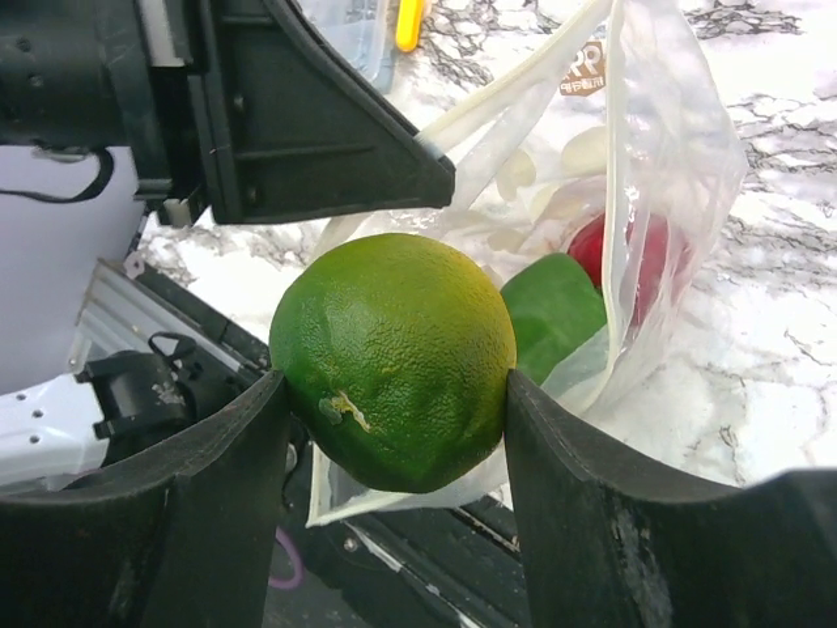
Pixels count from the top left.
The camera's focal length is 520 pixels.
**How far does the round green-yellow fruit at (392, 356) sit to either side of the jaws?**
0.1 cm to the left

